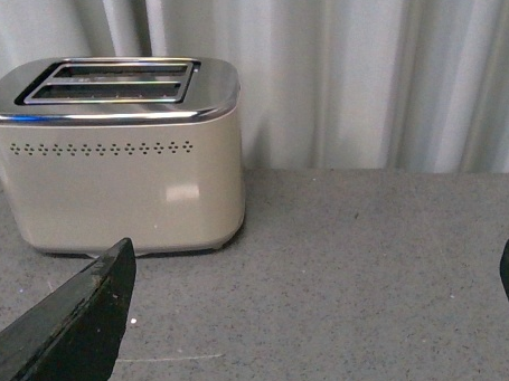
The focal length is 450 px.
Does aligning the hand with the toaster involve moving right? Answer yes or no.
no

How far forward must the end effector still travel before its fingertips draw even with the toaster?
28.2 cm

